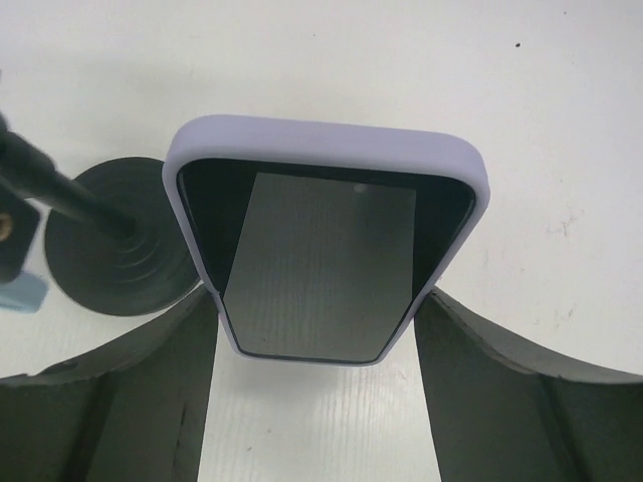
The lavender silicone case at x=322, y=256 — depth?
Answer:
Close to 11.5 cm.
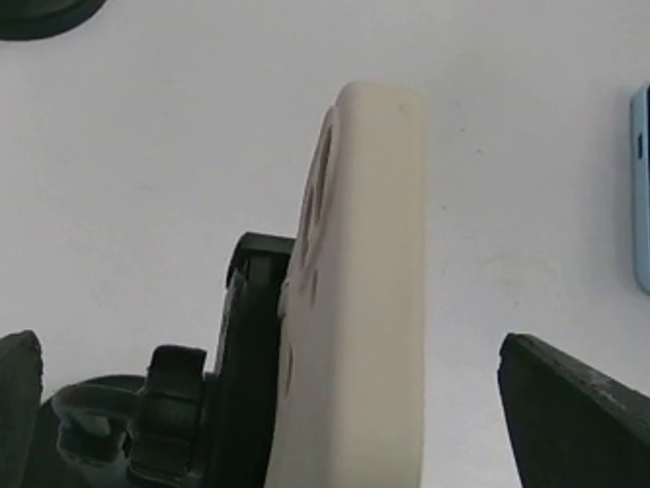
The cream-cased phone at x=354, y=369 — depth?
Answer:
Close to 10.0 cm.
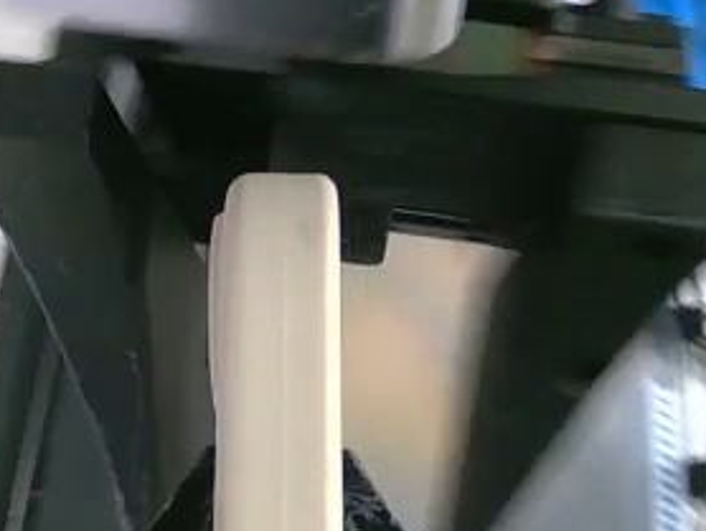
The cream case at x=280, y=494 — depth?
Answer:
Close to 9.2 cm.
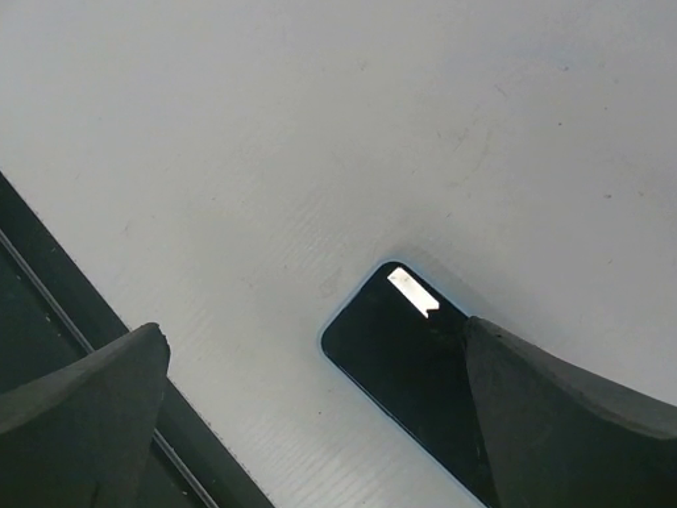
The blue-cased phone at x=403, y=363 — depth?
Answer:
Close to 28.2 cm.
